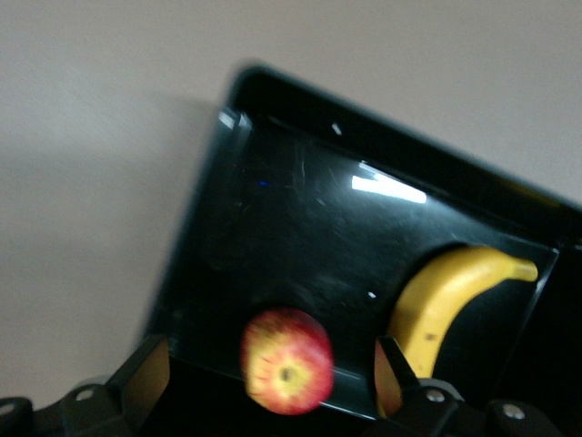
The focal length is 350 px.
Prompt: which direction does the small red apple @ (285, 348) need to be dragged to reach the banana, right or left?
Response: Right

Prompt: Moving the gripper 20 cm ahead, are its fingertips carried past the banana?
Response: Yes

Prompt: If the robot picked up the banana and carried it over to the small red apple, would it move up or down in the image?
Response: Down

